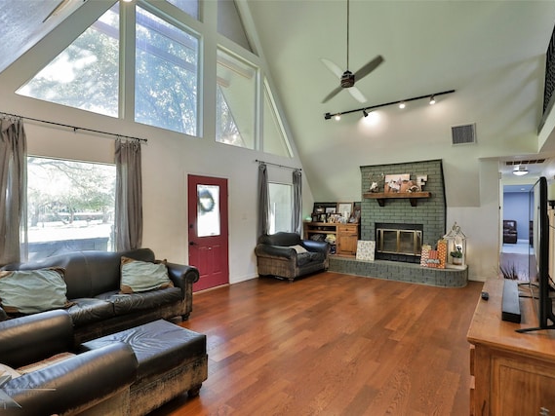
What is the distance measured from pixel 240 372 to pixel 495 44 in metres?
5.20

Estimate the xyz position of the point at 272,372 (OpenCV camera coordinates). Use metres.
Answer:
(-0.04, 1.40, 2.43)

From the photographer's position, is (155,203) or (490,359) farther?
(155,203)

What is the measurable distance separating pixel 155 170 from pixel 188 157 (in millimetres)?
615

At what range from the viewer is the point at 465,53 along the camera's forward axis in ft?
13.6

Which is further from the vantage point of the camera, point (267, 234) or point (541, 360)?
point (267, 234)

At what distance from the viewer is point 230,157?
5392 millimetres

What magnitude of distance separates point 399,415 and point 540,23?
4766 millimetres

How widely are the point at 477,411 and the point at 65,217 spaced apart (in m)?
4.29

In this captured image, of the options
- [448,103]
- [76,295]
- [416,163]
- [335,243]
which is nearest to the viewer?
[76,295]

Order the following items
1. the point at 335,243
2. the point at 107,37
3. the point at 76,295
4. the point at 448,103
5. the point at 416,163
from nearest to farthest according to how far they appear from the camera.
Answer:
the point at 76,295 → the point at 107,37 → the point at 448,103 → the point at 416,163 → the point at 335,243

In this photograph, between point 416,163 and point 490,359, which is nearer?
point 490,359

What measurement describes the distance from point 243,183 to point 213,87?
180cm

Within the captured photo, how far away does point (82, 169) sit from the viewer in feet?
12.1

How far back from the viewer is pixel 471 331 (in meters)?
1.54

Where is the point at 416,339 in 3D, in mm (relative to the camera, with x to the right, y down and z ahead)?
(1494, 1417, 3021)

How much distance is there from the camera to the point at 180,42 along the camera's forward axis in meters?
4.75

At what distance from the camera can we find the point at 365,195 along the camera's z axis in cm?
649

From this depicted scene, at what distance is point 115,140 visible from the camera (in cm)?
386

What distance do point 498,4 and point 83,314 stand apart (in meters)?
5.93

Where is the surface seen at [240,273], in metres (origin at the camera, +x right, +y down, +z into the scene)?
(-0.71, 1.27, 5.59)

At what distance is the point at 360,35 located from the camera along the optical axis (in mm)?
4609

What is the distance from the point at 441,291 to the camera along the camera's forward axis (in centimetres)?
483
